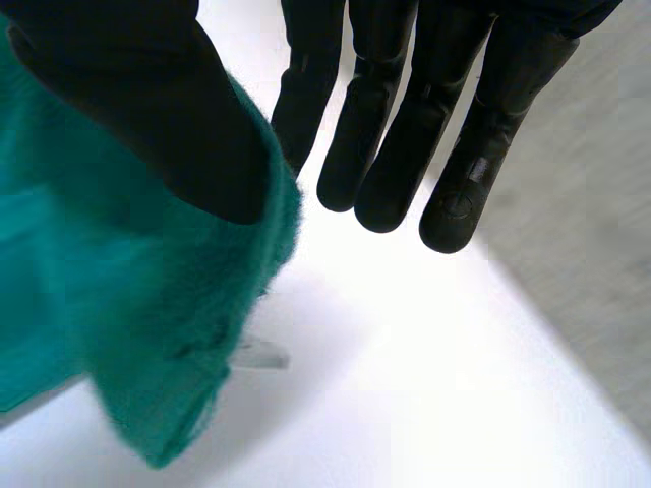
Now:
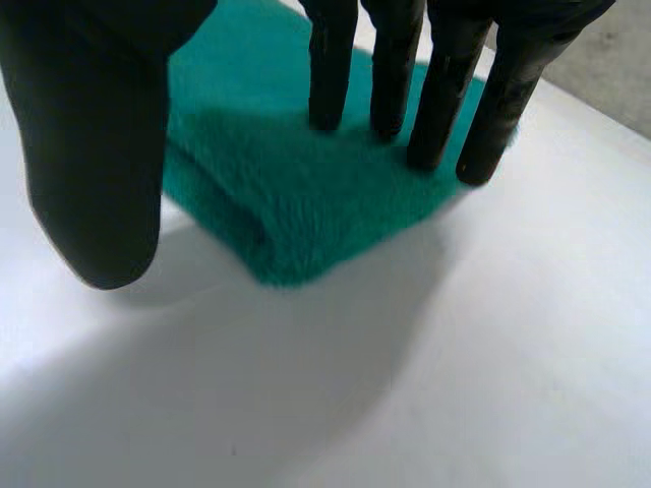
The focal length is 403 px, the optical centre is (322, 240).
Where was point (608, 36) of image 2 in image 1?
[495, 207]
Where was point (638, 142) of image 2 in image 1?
[489, 300]
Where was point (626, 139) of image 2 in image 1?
[480, 295]
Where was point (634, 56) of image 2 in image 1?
[508, 230]
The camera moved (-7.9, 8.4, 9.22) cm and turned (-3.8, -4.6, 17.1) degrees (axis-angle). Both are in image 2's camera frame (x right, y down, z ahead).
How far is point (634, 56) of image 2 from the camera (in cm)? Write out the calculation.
Match in image 1: (508, 230)
Lens distortion: small
With the camera's turn undone = (508, 230) rotated by (3.8, 4.6, -17.1) degrees = (534, 141)
Parallax in x = 534 - 634 = -100 px
Pixels from centre = 534 - 322 = 212 px
Depth = (focal length · move right - pixels from centre · move ahead) / parallax = (403 · (-7.9) - 212 · 9.22) / (-100) = (-3183.7 - 1954.64) / (-100) = -5138.34 / (-100) = 51.4 cm
